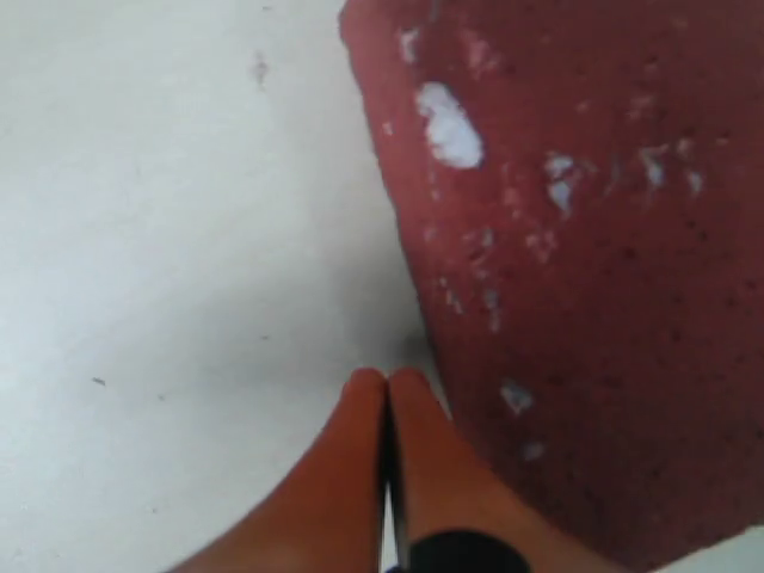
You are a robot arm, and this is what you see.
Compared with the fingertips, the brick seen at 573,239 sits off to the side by 30 millimeters right.
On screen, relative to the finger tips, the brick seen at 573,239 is higher.
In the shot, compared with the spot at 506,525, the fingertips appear higher.
